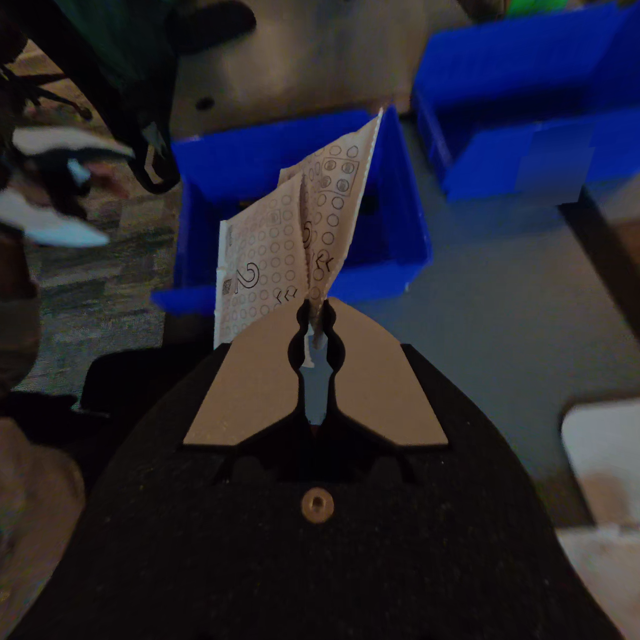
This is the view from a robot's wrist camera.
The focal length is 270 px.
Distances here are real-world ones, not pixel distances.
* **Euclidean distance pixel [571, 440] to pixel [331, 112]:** 54.3 centimetres
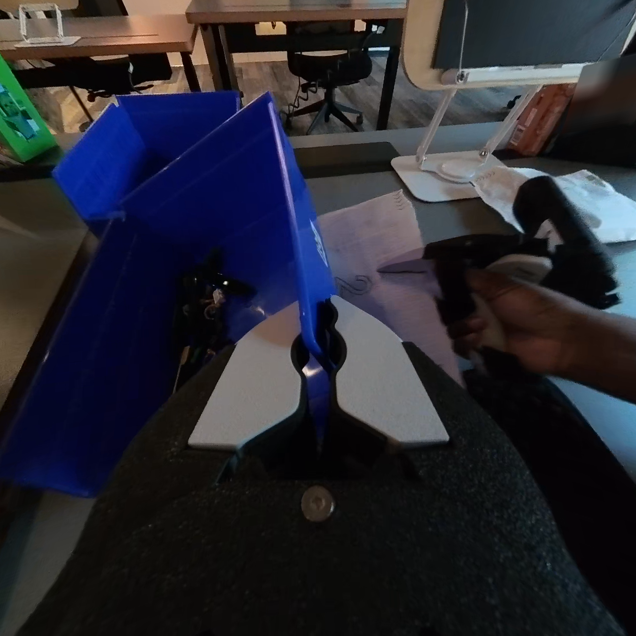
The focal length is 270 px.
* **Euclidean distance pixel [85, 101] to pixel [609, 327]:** 372.1 centimetres
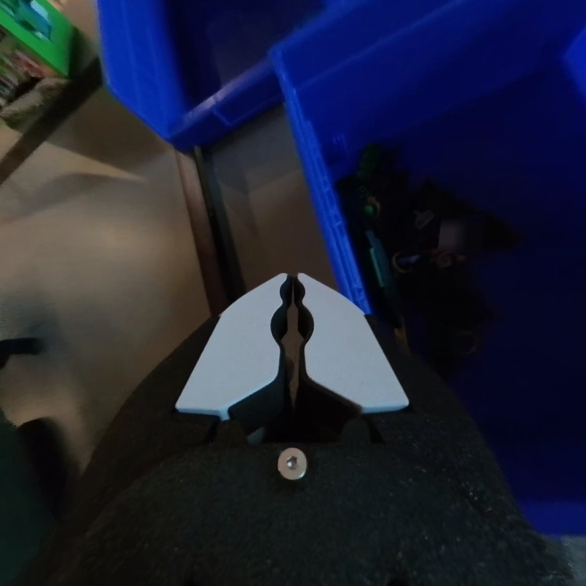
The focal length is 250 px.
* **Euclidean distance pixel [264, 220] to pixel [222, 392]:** 22.1 centimetres
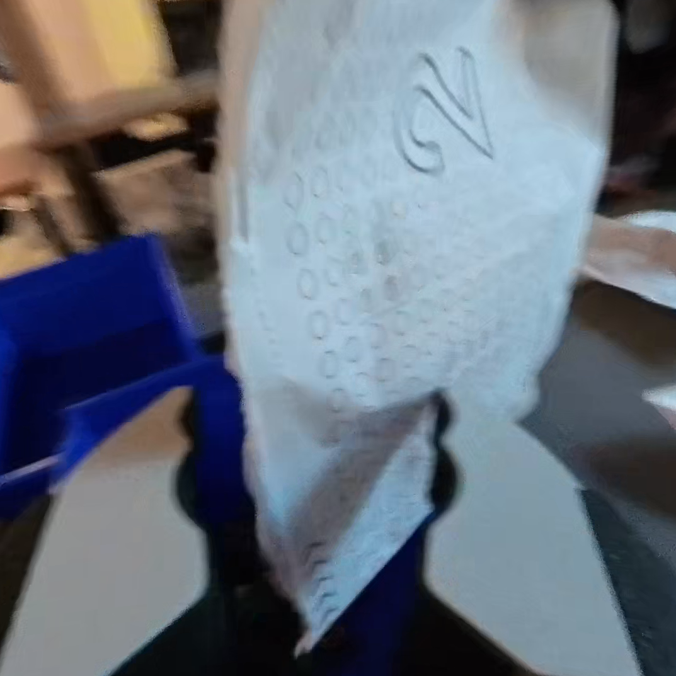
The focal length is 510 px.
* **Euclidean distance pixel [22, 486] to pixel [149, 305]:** 30.1 centimetres
